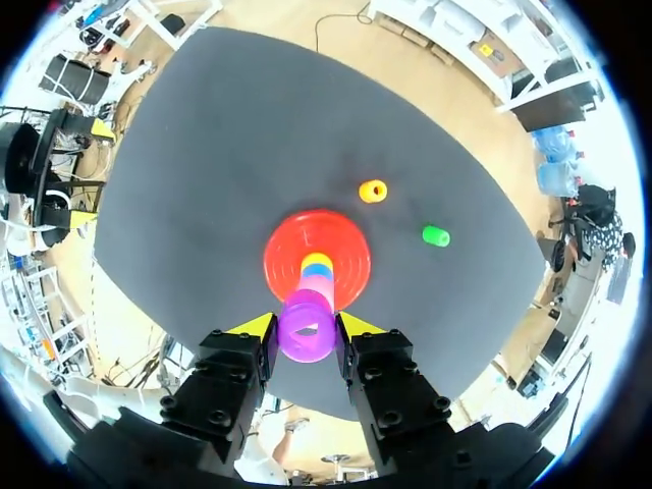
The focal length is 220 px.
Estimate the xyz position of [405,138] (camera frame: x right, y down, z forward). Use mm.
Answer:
(157, -170, 315)

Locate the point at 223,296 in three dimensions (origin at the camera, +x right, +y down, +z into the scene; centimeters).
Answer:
(-16.7, 11.1, 36.8)

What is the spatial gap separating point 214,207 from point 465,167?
0.464 metres

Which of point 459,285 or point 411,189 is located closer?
point 411,189

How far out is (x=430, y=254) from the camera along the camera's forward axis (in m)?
0.347

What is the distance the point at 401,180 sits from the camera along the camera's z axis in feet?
1.075

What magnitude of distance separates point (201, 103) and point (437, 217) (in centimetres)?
48.4

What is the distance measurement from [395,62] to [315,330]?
1.439 m

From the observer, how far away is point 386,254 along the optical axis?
1.143ft

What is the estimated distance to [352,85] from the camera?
301mm

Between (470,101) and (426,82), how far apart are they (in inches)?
13.05

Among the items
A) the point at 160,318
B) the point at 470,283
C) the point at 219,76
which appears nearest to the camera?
the point at 219,76

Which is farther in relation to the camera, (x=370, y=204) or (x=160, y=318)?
(x=160, y=318)

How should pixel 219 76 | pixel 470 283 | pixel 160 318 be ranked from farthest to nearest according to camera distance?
1. pixel 160 318
2. pixel 470 283
3. pixel 219 76

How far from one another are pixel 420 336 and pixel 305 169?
0.396 metres

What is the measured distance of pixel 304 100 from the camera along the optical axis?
30.9 cm

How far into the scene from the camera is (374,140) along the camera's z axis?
12.51 inches

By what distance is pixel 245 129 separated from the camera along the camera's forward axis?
1.045 ft

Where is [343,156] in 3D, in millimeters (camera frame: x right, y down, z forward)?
(48, -130, 324)

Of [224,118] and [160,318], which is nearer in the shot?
[224,118]

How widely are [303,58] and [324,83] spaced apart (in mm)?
72

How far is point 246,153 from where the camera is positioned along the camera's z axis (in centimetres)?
32.5

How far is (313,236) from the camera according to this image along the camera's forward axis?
0.321 metres
